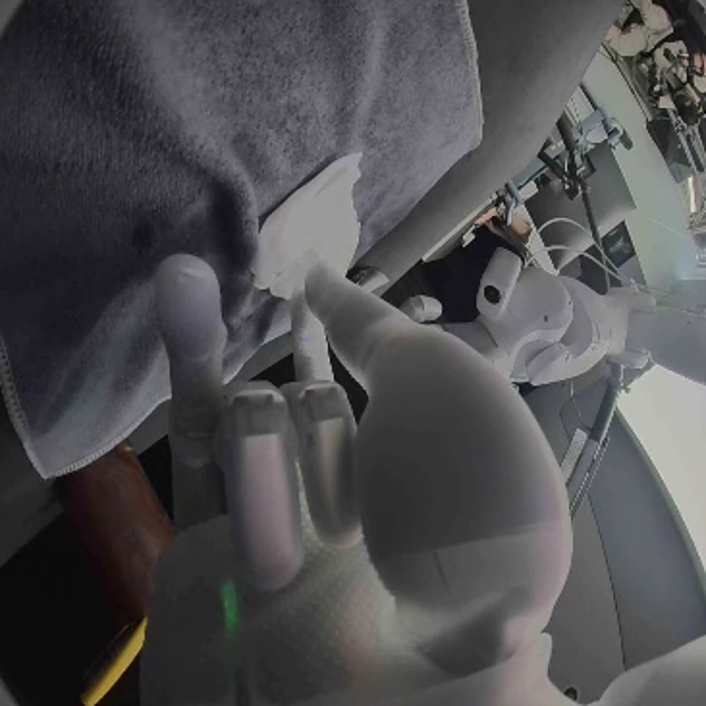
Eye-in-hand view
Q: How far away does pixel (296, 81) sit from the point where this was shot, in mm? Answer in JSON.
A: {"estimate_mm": 70}
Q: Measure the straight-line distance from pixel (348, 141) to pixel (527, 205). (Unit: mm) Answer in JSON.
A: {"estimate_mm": 1350}
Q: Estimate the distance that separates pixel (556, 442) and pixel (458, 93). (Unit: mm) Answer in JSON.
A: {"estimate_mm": 2076}
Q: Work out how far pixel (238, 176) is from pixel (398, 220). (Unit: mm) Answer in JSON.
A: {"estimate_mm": 202}
